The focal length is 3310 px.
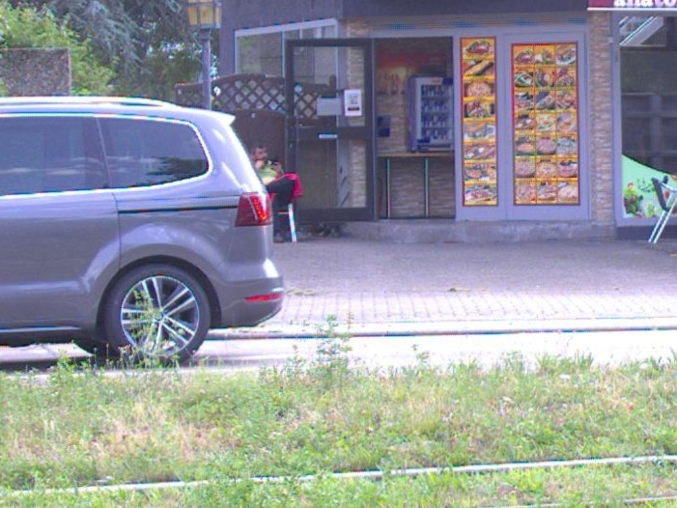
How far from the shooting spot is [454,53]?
129 feet

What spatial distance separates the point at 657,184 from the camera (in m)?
36.6

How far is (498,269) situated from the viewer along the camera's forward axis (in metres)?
33.0

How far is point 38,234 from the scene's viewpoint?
20664mm

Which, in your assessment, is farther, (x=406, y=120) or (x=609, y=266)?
(x=406, y=120)

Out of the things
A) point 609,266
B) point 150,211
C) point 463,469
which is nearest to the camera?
point 463,469

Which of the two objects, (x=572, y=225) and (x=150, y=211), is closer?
(x=150, y=211)

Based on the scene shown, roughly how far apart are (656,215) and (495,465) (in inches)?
883

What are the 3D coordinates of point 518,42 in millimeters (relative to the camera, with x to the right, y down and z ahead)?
(2031, -2391, 37510)

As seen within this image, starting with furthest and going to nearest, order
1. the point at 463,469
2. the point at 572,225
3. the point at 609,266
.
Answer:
the point at 572,225, the point at 609,266, the point at 463,469

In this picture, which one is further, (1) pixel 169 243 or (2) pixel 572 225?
(2) pixel 572 225

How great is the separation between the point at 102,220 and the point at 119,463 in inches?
273

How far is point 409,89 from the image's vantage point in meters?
39.0

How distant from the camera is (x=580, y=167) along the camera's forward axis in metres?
37.2

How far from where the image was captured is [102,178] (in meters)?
20.8

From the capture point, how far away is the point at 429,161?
1554 inches

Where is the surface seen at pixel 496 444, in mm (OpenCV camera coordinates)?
(710, 849, 14853)

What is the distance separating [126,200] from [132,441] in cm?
611

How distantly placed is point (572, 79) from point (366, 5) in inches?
104

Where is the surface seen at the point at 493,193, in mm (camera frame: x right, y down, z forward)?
(1755, -681, 37743)

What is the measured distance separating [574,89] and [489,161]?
4.36 feet

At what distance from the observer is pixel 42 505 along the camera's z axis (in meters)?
13.0

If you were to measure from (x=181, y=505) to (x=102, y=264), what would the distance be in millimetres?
7848
